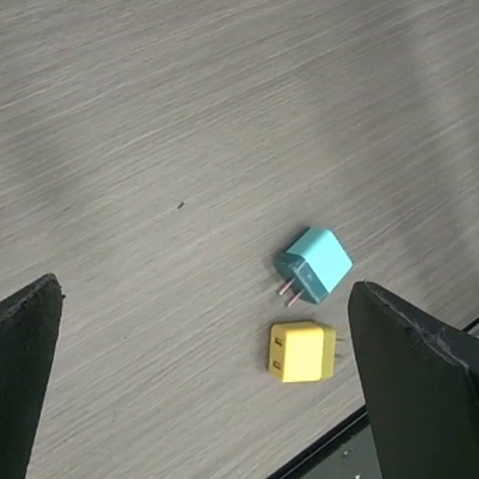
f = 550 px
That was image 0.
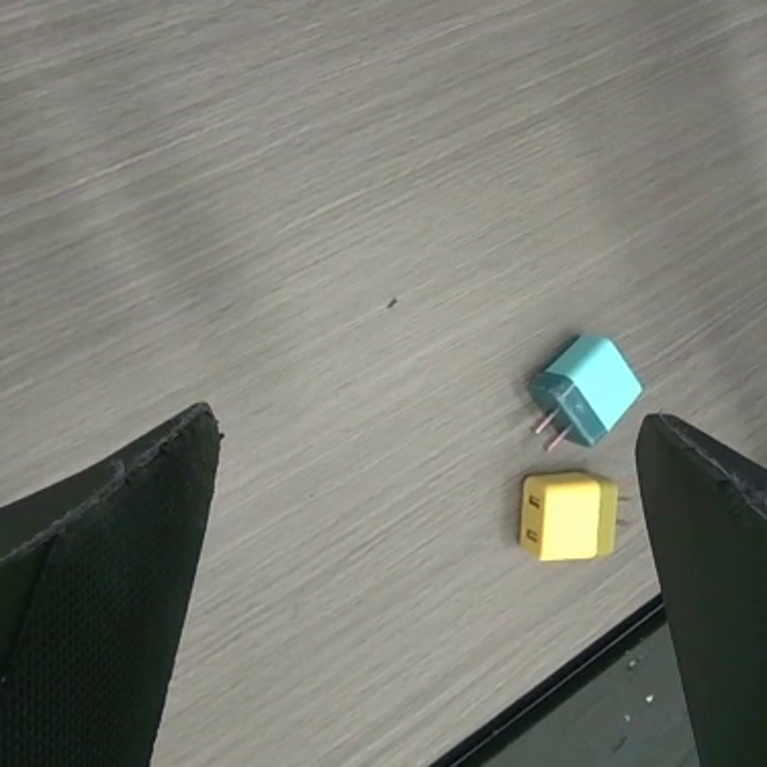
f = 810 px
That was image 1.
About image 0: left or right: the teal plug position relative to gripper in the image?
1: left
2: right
2
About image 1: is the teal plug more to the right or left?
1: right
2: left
1
